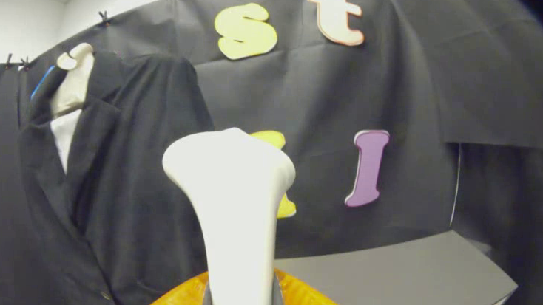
Quick one: depth of the black suit jacket located at (113, 202) (centimeters)?
Answer: The depth is 26 cm.
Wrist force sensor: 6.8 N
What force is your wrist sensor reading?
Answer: My wrist force sensor reads 6.8 N.
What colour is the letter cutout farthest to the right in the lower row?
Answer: Purple
What depth does the camera see the point located at (235, 217) at (centimeters)?
Answer: Approximately 12 cm.
Find the real distance, not the image one, between the black cloth wall located at (431, 91) and the black suit jacket located at (113, 202). I need it in centimeters.
Answer: About 93 cm apart.
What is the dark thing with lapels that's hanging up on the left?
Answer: A suit jacket
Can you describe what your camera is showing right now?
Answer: A dark jacket hangs on the left in front of a black cloth backdrop that has colourful letter cutouts on it. A smooth white object with a wide, rounded top rises from the bottom of the view, with something orange behind its base. There is also a flat grey surface at the lower right.
Let me know the depth of pixel (293, 283). I need it in centimeters.
Answer: The depth is 11 cm.
